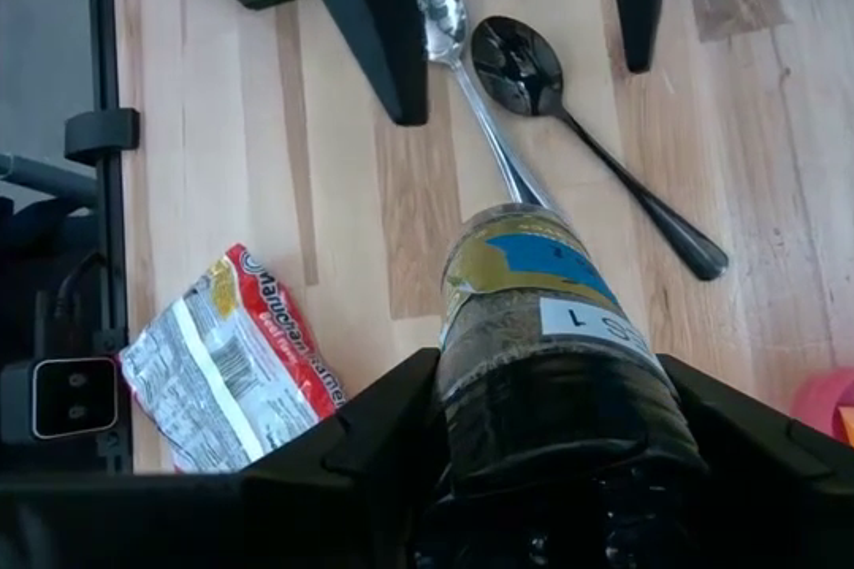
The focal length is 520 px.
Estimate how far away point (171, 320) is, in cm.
27.9
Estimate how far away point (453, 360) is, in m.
0.08
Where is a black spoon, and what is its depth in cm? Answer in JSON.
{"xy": [517, 64], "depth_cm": 25.5}
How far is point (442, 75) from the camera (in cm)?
28.5
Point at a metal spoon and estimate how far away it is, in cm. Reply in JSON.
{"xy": [517, 175], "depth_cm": 26.8}
